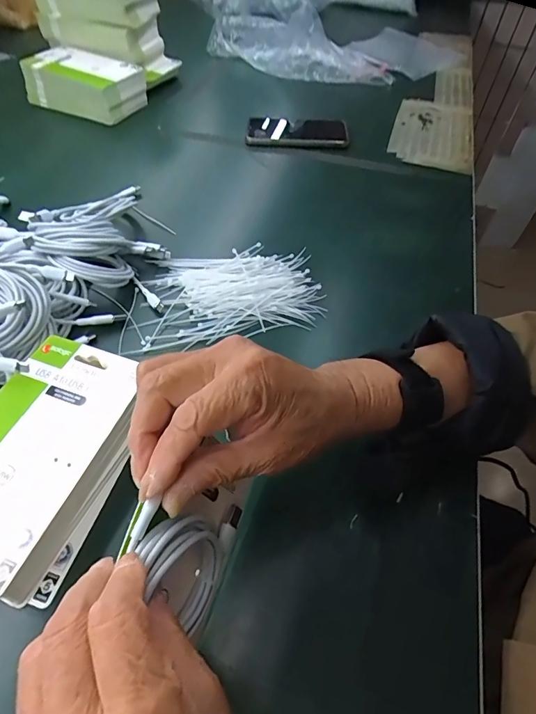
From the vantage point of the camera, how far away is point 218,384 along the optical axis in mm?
220

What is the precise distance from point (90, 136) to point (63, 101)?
0.06 metres

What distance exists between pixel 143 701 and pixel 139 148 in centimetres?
72.4

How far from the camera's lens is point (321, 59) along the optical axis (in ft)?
2.44

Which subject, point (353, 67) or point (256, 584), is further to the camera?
point (353, 67)

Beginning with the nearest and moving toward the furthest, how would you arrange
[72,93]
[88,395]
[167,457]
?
[167,457], [88,395], [72,93]

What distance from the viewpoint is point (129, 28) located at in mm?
644

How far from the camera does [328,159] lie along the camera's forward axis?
0.62 metres

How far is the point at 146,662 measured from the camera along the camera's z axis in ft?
0.49

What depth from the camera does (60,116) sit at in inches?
26.60

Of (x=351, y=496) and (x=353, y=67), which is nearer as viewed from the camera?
(x=351, y=496)

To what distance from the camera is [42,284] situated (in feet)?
1.26

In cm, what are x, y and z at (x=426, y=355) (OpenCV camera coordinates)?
(11.9, -0.1, 32.0)

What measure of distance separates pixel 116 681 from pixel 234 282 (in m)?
0.37

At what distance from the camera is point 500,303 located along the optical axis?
147.3 centimetres

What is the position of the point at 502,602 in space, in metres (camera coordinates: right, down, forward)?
(0.204, 0.214, 0.370)

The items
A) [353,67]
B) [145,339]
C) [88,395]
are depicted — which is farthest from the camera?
[353,67]

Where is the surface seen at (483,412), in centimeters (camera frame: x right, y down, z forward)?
(15.1, 3.9, 29.7)

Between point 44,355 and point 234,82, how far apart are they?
73.6 cm

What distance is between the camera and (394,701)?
30.2cm

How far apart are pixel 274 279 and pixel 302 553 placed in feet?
0.90

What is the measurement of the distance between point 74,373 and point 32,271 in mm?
110

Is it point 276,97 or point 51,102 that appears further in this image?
point 276,97
